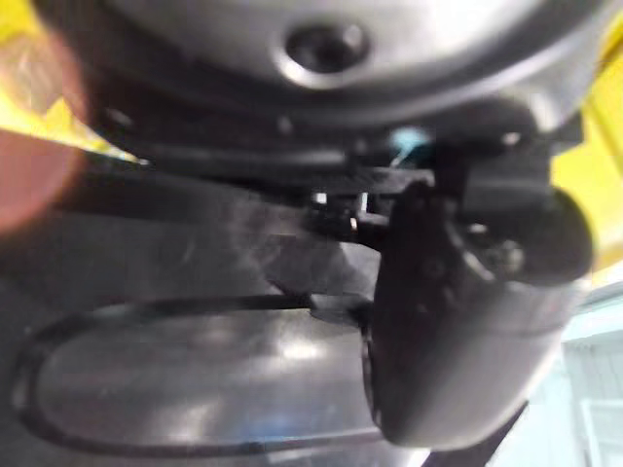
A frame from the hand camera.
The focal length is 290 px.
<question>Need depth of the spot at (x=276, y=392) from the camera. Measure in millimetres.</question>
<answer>116mm or so.</answer>
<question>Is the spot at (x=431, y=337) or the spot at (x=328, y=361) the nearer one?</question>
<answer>It's the spot at (x=431, y=337).</answer>
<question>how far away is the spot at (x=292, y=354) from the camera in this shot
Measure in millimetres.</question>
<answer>I'd say 115mm.</answer>
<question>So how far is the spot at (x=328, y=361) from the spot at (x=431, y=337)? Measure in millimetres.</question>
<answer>I get 68mm.</answer>
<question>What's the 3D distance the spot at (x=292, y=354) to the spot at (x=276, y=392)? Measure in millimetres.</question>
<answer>It's about 17mm.</answer>
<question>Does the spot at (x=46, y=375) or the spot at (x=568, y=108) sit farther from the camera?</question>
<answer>Looks like the spot at (x=46, y=375).</answer>
